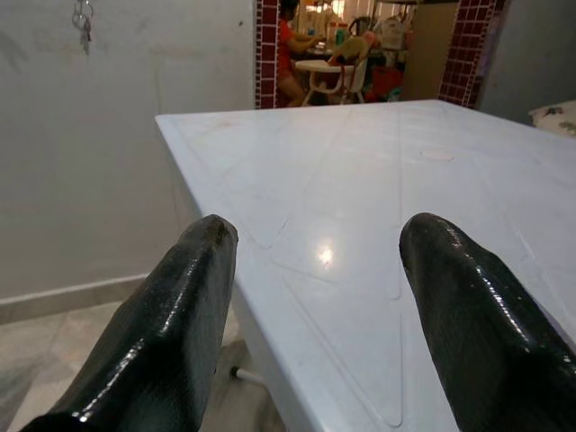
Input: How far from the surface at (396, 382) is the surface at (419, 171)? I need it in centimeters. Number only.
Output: 35.3
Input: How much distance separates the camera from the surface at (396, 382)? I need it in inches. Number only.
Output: 7.6
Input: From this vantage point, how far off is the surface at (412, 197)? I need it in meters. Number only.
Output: 0.414
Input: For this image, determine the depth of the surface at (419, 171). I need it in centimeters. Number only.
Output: 49.1
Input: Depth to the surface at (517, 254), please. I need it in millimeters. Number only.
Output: 313
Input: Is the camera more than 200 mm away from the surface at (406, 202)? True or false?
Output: True.
